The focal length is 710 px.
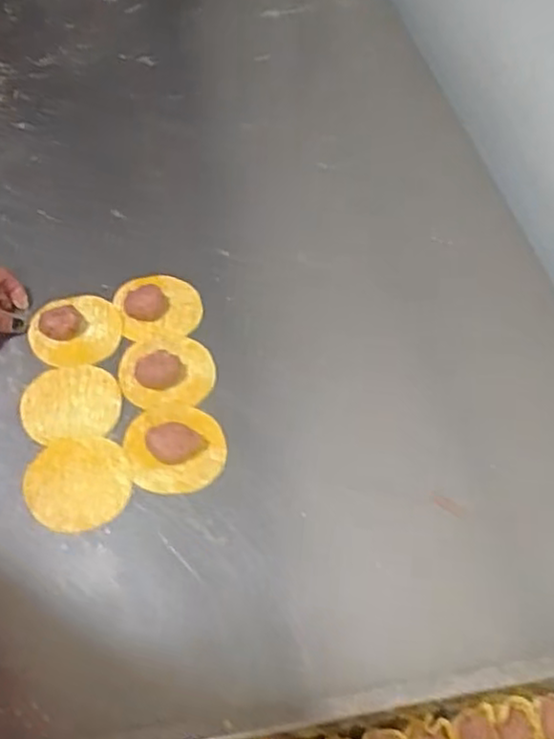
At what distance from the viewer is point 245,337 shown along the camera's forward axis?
0.678 m

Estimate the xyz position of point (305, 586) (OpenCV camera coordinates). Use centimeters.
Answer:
(2.0, 16.1, 55.1)

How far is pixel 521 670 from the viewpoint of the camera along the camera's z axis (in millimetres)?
501

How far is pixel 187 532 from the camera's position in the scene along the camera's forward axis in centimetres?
57.2

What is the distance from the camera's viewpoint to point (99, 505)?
57.1 cm

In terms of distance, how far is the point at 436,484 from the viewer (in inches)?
24.39

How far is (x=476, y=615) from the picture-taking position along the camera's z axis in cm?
53.6

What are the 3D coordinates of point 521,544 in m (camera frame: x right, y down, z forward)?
(0.190, 0.135, 0.585)

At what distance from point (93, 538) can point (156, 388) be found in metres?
0.139

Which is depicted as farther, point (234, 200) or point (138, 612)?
point (234, 200)

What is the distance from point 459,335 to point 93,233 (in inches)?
15.32

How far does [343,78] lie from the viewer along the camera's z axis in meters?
0.996

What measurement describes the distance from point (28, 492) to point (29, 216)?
0.308 metres

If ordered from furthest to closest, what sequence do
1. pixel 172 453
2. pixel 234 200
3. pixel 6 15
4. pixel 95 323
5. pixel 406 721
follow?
pixel 6 15
pixel 234 200
pixel 95 323
pixel 172 453
pixel 406 721

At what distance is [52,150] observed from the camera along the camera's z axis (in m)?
0.782

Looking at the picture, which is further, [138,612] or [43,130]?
[43,130]

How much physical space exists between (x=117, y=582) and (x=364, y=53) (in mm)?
789

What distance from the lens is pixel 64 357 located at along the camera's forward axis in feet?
2.095

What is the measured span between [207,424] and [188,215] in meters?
0.253

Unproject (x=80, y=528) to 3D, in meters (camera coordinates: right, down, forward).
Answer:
(-0.155, 0.124, 0.562)

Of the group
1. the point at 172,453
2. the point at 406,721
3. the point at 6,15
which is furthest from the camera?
the point at 6,15

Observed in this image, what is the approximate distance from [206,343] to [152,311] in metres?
0.063

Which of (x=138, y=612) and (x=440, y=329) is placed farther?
(x=440, y=329)
